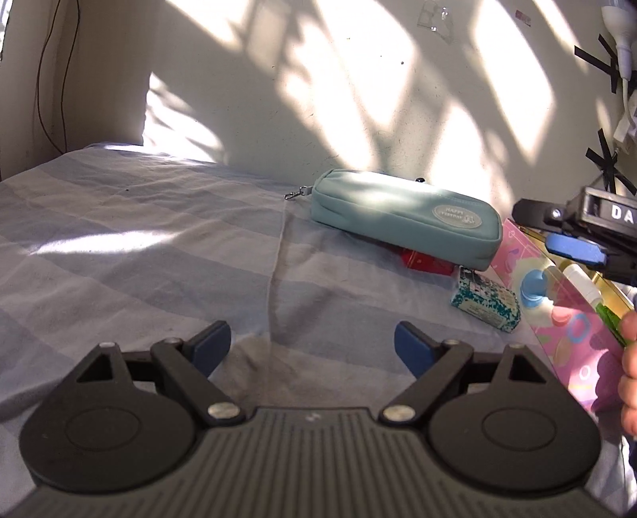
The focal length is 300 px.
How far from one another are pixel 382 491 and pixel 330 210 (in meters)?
0.290

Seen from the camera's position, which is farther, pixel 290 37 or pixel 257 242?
pixel 290 37

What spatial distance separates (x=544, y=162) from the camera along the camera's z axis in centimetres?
36.2

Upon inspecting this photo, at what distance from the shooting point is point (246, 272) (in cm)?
21.9

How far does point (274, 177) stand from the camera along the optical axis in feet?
1.415

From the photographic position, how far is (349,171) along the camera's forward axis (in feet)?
1.149

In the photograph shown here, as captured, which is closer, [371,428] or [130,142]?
[371,428]

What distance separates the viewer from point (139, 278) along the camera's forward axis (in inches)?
7.09

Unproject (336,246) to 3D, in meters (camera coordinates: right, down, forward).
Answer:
(0.025, -0.010, 0.290)

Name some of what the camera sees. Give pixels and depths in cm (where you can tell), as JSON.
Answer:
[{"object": "striped grey-blue bedsheet", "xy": [139, 247], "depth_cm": 20.6}, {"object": "long pale-green zip pouch", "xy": [402, 217], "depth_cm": 28.6}, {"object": "flat red packet", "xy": [426, 261], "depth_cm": 29.4}, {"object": "open pink biscuit tin", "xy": [565, 318]}, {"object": "small teal-and-white patterned box", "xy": [485, 305], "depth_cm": 24.0}]

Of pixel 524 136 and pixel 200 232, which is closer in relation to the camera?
pixel 200 232

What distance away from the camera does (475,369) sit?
3.27 inches

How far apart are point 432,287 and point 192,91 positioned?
413 mm

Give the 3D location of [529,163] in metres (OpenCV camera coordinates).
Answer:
(0.356, -0.151, 0.369)

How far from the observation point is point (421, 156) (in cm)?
39.4

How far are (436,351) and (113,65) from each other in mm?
564

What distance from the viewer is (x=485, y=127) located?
355 mm

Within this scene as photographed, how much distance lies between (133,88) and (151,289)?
0.389 m
